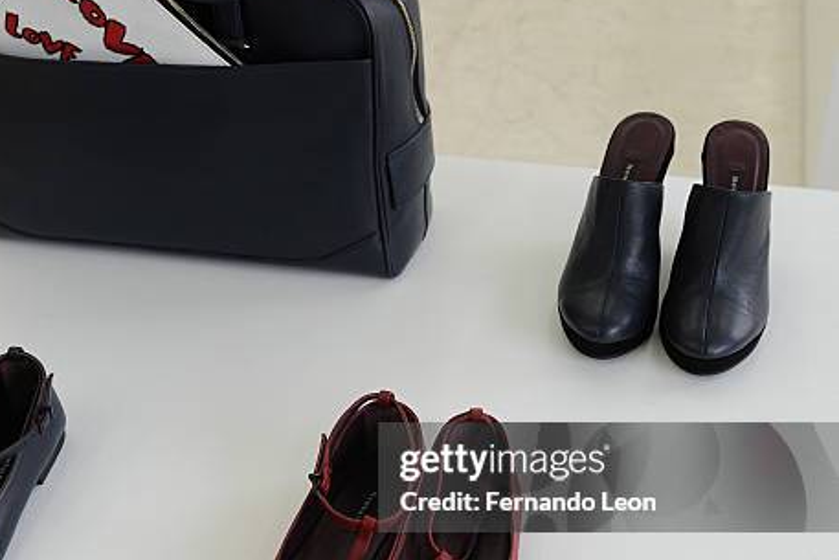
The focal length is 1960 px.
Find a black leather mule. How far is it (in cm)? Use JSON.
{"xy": [722, 256], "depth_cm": 143.5}
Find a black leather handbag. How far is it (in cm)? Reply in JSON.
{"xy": [210, 125], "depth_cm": 150.8}
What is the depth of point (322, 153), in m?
1.499
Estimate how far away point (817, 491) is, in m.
1.362
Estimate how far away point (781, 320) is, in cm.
149.8
